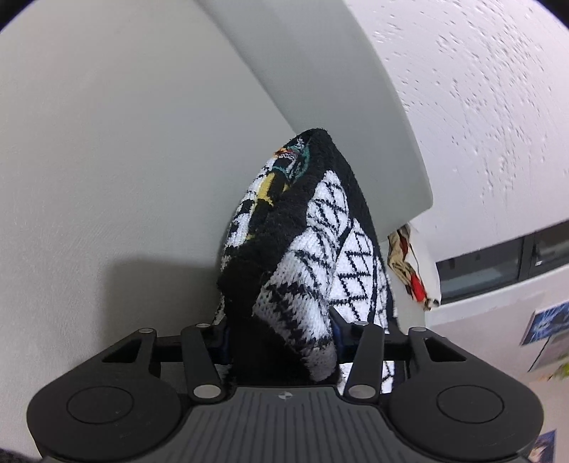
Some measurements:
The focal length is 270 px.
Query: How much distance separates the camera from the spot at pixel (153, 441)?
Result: Close to 4.1 centimetres.
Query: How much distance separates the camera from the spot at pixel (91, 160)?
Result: Close to 14.9 centimetres.
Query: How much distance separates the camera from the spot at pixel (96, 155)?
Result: Close to 15.3 centimetres.
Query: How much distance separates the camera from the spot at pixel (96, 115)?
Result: Close to 15.6 centimetres.
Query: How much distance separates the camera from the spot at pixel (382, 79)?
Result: Close to 46.5 centimetres.
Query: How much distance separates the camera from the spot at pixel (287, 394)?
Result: Close to 6.2 centimetres.
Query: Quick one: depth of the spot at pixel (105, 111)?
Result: 16.4 centimetres.
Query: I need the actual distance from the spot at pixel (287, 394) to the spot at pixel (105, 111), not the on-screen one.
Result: Around 24.5 centimetres, point to point.
